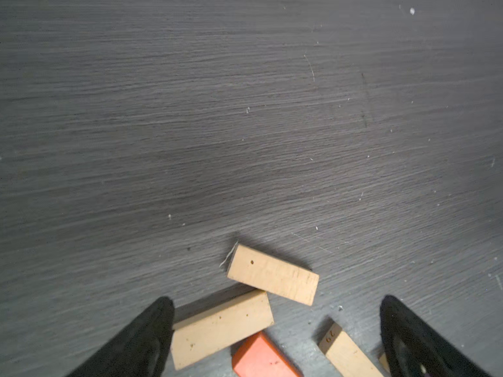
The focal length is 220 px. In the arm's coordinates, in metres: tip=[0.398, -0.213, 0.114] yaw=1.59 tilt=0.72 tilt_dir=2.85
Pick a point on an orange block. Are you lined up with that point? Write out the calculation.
Orange block: at (266, 363)
Spot straight below the gripper: (243, 278)
Error right in the image: about 0.019 m
Error up in the image: about -0.059 m
Image right, in the arm's axes = (cos(yaw), sin(yaw)) = (cos(1.59), sin(1.59)) = (-0.019, 1.000)
Image up, in the arm's axes = (-sin(yaw), cos(yaw)) = (-1.000, -0.019)
Move = error right * image right + error up * image up = 0.019 * (-0.019, 1.000) + (-0.059) * (-1.000, -0.019) = (0.059, 0.020) m
New position = tip + move = (0.398, -0.213) + (0.059, 0.020) = (0.457, -0.193) m
Distance to move = sqrt(0.059^2 + 0.020^2) = 0.062 m
Lined up (within 0.02 m)? 0.062 >= 0.02, so no
